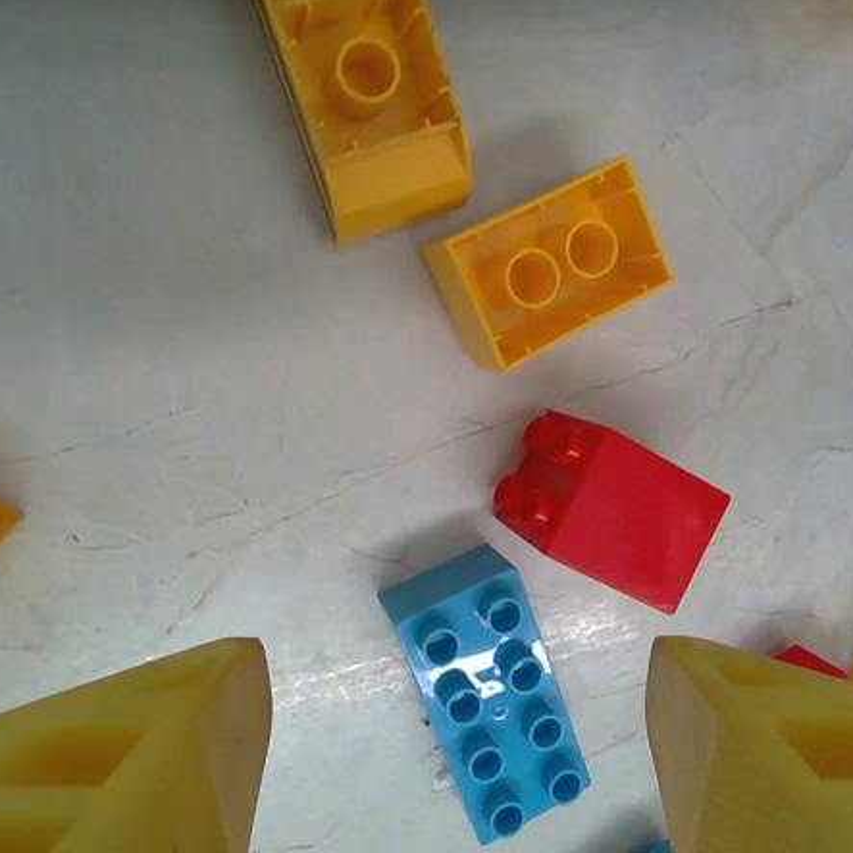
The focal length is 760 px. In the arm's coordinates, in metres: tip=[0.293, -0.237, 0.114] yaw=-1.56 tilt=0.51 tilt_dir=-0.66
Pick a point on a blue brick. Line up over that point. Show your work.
Blue brick: pixel (468, 632)
Spot straight below the gripper: (325, 517)
Offset right in the image ≈ 0.029 m
Offset up in the image ≈ -0.025 m
Image right, in the arm's axes = (cos(yaw), sin(yaw)) = (cos(-1.56), sin(-1.56)) = (0.011, -1.000)
Image up, in the arm's axes = (-sin(yaw), cos(yaw)) = (1.000, 0.011)
Move = offset right × image right + offset up × image up = 0.029 × (0.011, -1.000) + (-0.025) × (1.000, 0.011) = (-0.025, -0.029) m
New position = tip + move = (0.293, -0.237) + (-0.025, -0.029) = (0.268, -0.266) m
Length of the move = √((-0.025)² + (-0.029)²) = 0.038 m
Already lined up (within 0.02 m)? 0.038 ≥ 0.02, so no
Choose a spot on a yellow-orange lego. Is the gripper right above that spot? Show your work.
Yellow-orange lego: pixel (349, 20)
Spot straight below the gripper: (325, 517)
Offset right in the image ≈ 0.001 m
Offset up in the image ≈ 0.106 m
Image right, in the arm's axes = (cos(yaw), sin(yaw)) = (cos(-1.56), sin(-1.56)) = (0.011, -1.000)
Image up, in the arm's axes = (-sin(yaw), cos(yaw)) = (1.000, 0.011)
Move = offset right × image right + offset up × image up = 0.001 × (0.011, -1.000) + 0.106 × (1.000, 0.011) = (0.106, 0.000) m
New position = tip + move = (0.293, -0.237) + (0.106, 0.000) = (0.399, -0.237) m
Length of the move = √(0.106² + 0.000²) = 0.106 m
Lined up (within 0.02 m)? 0.106 ≥ 0.02, so no
